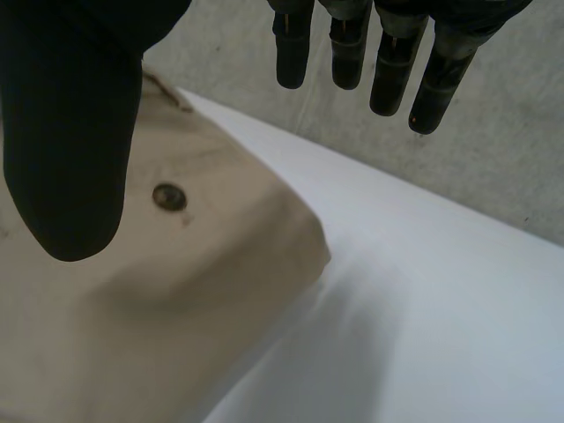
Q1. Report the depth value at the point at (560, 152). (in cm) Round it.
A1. 46 cm.

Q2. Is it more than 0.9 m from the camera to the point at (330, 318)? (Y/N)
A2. N.

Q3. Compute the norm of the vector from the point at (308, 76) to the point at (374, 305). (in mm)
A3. 414 mm.

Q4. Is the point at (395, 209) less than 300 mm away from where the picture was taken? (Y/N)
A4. N.

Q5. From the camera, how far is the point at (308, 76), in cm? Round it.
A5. 61 cm.

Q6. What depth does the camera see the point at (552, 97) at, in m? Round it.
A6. 0.45 m.

